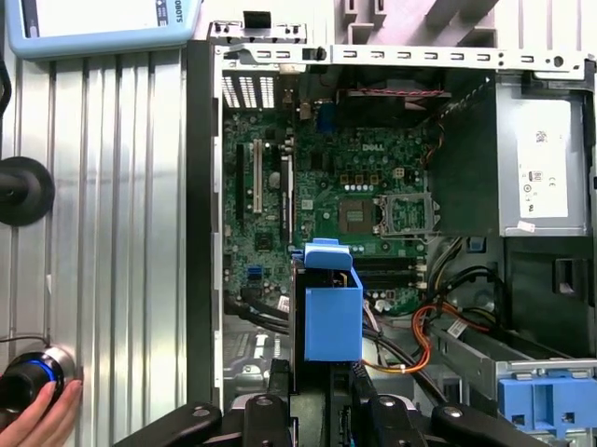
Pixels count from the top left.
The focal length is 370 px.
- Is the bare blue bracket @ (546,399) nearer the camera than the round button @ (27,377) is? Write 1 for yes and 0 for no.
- 1
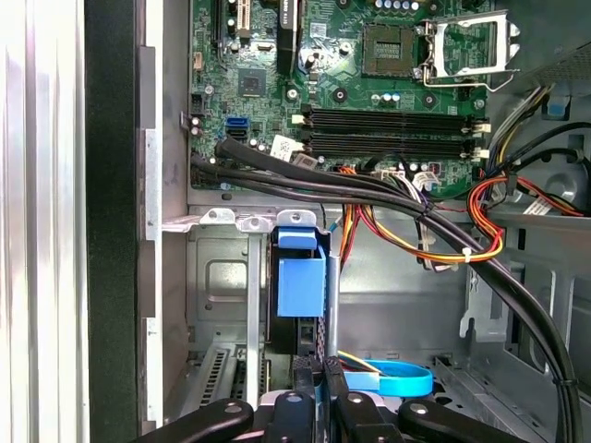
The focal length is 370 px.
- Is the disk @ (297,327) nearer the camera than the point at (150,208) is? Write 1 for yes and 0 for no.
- 0
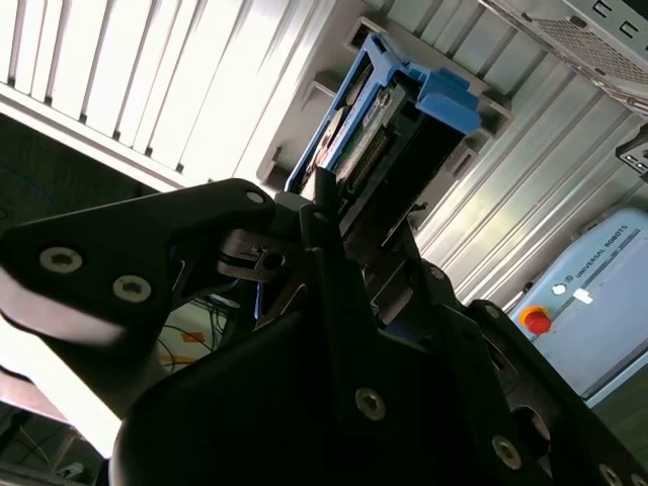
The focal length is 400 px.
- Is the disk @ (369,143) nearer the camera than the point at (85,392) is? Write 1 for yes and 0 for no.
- 0
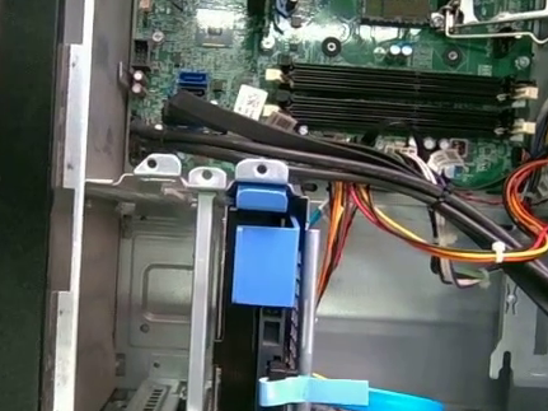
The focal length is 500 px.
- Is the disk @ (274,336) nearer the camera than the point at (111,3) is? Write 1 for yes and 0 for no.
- 1
